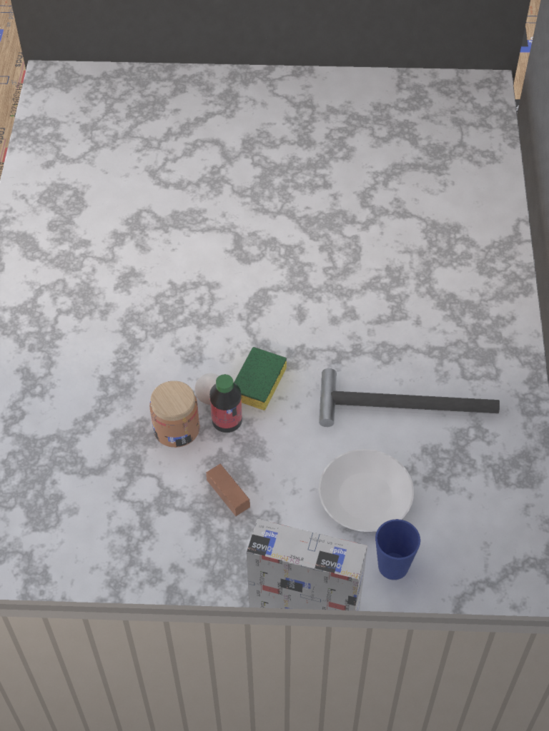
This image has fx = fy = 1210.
Is the hammer at (392, 400) less than 4 metres away from where the picture was taken?

Yes.

Estimate depth: the surface at (83, 233).

2.42 metres.

From this vantage point, how far off is the surface at (179, 391)?

2.08 metres.

The surface at (267, 598) is it farther from camera than the sponge at (260, 377)?

No.

